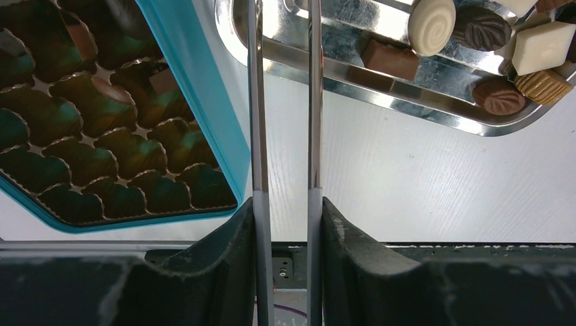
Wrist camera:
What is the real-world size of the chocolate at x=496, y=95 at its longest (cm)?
Roughly 3.4 centimeters at its longest.
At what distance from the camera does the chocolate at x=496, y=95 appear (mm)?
It's about 214 millimeters away.
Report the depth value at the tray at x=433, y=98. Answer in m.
The depth is 0.228 meters.
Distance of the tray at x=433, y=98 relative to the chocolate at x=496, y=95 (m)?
0.043 meters
